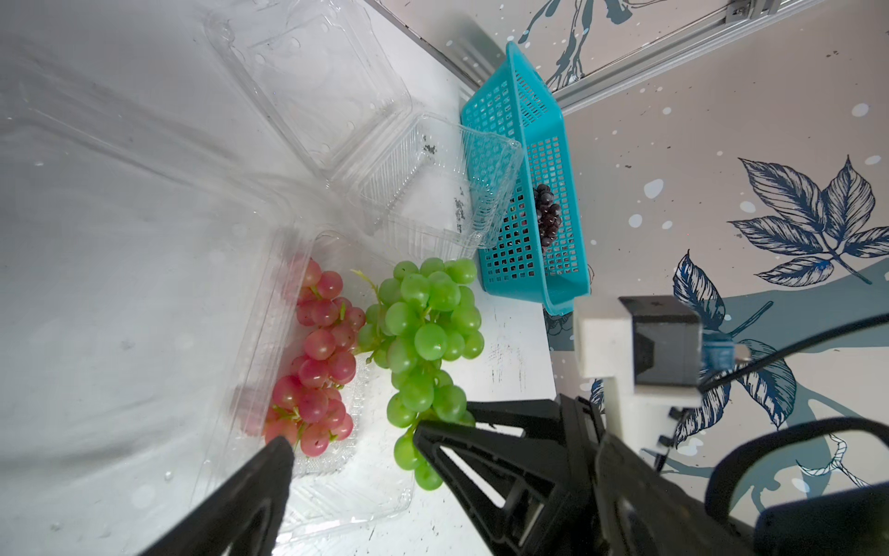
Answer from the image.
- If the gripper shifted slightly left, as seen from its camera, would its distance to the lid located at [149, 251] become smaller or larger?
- smaller
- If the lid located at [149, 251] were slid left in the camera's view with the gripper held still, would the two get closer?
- no
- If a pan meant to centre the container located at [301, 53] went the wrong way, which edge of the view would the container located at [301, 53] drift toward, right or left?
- left
